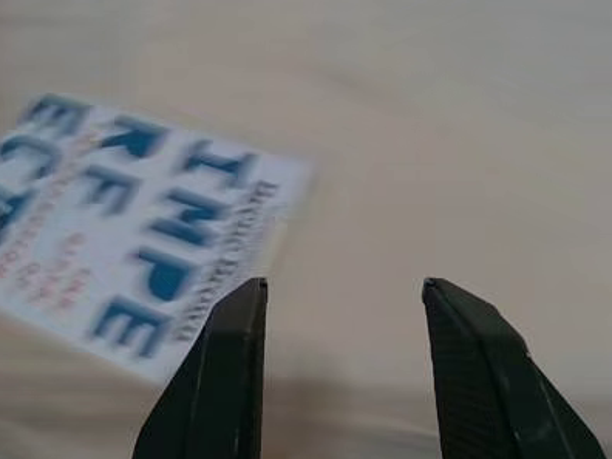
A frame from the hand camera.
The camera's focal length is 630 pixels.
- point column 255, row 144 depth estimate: 0.378 metres
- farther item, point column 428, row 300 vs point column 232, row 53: point column 232, row 53
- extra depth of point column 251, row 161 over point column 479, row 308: 0.276 metres
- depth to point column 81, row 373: 0.358 metres
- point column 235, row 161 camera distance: 0.375 metres
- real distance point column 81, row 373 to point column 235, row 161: 0.153 metres
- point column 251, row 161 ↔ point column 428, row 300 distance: 0.274 metres
